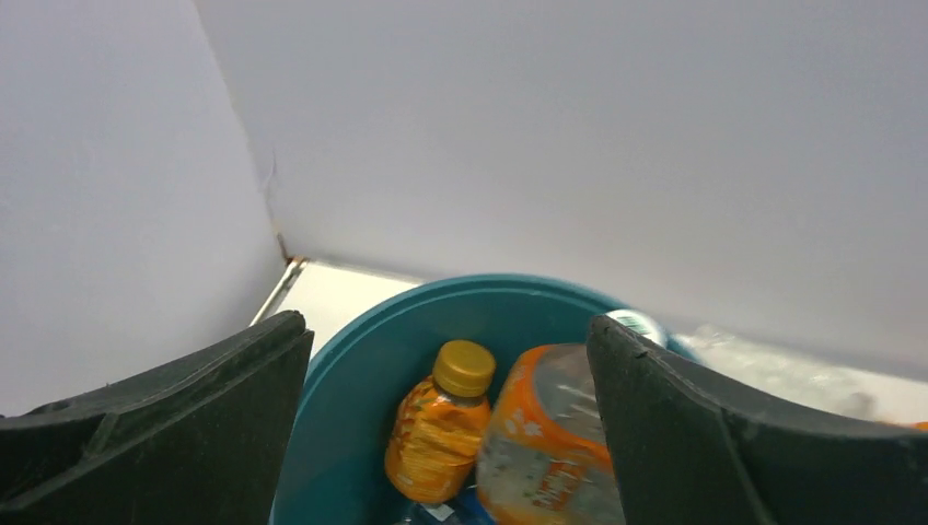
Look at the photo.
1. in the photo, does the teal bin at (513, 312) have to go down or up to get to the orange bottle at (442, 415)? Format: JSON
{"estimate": "down"}
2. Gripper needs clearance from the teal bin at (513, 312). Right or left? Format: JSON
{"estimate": "left"}
